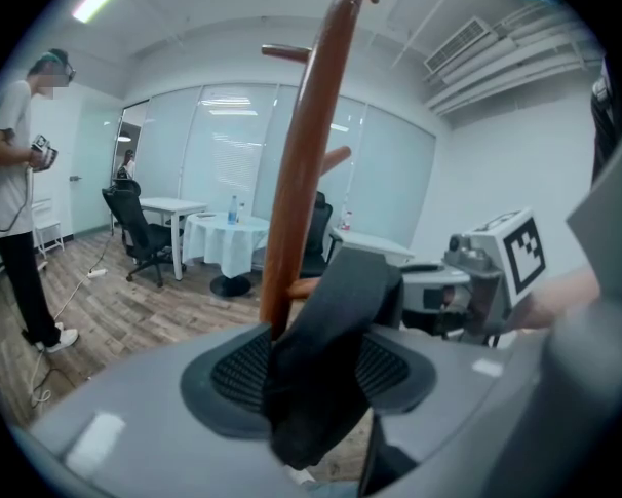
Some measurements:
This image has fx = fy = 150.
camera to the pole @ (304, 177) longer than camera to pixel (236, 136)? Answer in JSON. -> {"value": false}
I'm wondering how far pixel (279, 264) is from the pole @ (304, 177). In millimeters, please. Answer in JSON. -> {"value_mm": 69}
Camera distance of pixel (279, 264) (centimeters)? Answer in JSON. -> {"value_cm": 12.1}
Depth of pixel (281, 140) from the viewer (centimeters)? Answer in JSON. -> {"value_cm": 157.6}
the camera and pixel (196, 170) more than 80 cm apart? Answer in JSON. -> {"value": true}
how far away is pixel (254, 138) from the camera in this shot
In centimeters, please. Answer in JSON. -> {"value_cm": 153.9}
